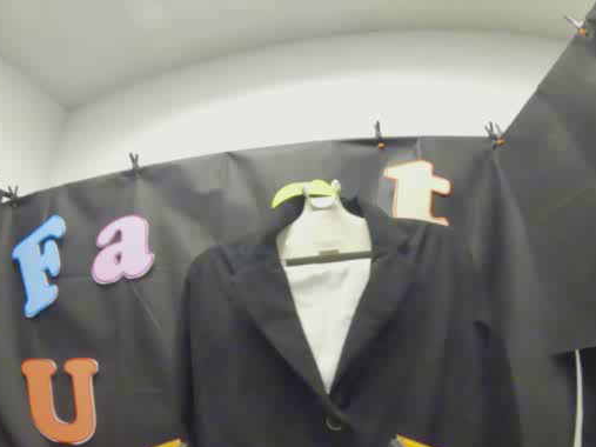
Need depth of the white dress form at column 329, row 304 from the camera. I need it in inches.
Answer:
18.4
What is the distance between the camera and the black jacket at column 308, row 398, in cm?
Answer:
38.4
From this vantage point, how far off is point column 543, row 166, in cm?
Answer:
84.9
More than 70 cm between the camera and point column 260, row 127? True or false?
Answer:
True
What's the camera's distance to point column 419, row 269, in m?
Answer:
0.471
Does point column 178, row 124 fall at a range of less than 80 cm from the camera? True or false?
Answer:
False
